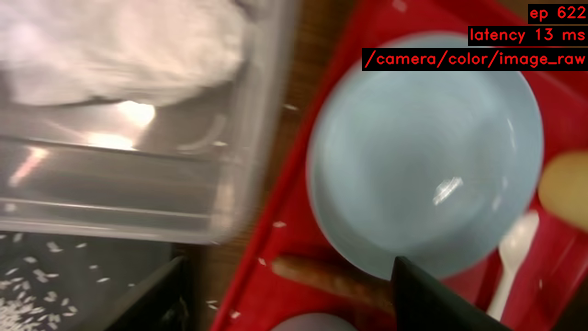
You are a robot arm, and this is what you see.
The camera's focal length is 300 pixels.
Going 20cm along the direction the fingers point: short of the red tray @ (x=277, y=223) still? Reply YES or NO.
NO
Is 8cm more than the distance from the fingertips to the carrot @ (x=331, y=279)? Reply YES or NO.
NO
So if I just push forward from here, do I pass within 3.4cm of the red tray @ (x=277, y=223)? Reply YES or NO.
NO
